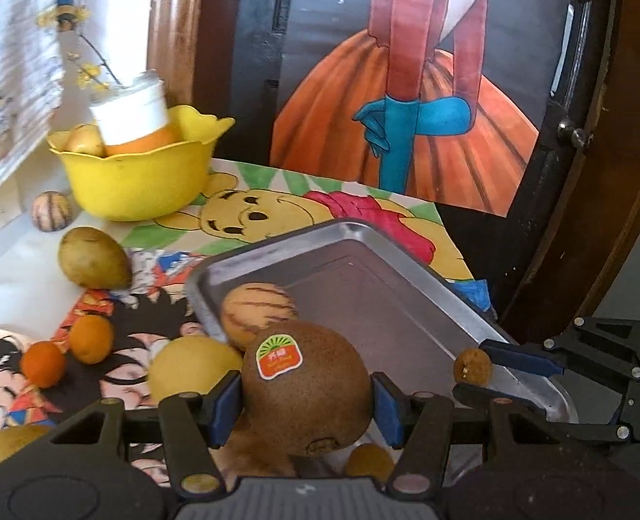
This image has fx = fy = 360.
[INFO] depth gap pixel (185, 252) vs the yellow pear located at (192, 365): 140 millimeters
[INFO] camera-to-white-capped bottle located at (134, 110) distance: 306 millimeters
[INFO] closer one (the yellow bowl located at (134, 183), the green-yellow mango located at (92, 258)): the green-yellow mango
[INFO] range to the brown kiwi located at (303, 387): 124 millimeters
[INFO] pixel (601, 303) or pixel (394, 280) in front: pixel (394, 280)
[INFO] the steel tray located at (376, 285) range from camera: 321 millimeters
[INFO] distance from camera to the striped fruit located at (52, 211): 318 millimeters
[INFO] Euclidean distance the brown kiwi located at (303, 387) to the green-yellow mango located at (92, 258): 224 millimeters
